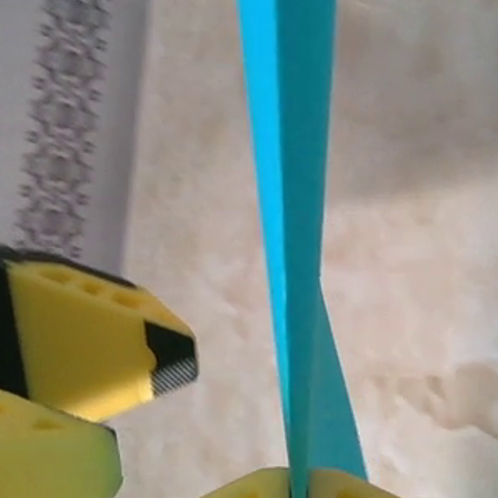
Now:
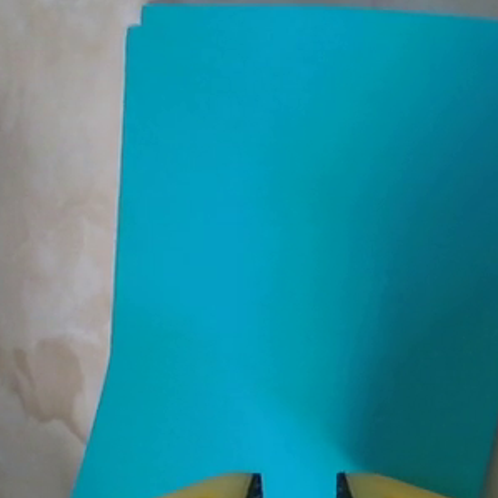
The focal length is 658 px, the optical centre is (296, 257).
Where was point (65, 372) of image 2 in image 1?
[483, 387]
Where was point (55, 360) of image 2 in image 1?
[473, 379]
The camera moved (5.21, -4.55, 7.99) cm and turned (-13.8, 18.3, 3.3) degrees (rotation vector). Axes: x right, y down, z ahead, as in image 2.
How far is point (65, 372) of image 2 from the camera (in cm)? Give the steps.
Match in image 1: (483, 387)
Lens distortion: small
With the camera's turn undone = (483, 387) rotated by (13.8, -18.3, -3.3) degrees = (268, 219)
Disparity in x = 268 - 65 = 203 px
Pixels from centre = 268 - 296 = -28 px
Depth = (focal length * move right - pixels from centre * move ahead) / disparity = (658 * 5.21 - (-28) * 7.99) / 203 = (3428.18 - (-223.72)) / 203 = 3651.9 / 203 = 18.0 cm
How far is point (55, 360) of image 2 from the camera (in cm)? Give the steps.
Match in image 1: (473, 379)
Lens distortion: small
With the camera's turn undone = (473, 379) rotated by (13.8, -18.3, -3.3) degrees = (259, 213)
Disparity in x = 259 - 55 = 204 px
Pixels from centre = 259 - 296 = -37 px
Depth = (focal length * move right - pixels from centre * move ahead) / disparity = (658 * 5.21 - (-37) * 7.99) / 204 = (3428.18 - (-295.63)) / 204 = 3723.81 / 204 = 18.3 cm
